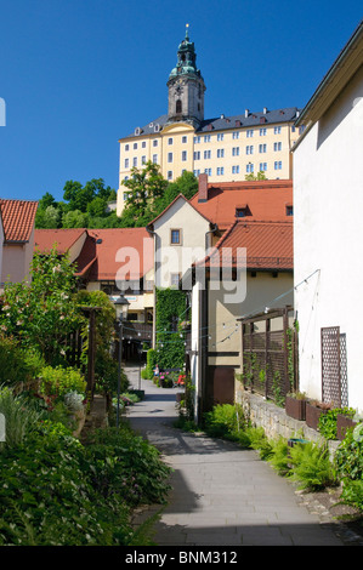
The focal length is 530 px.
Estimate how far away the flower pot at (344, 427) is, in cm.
681.4
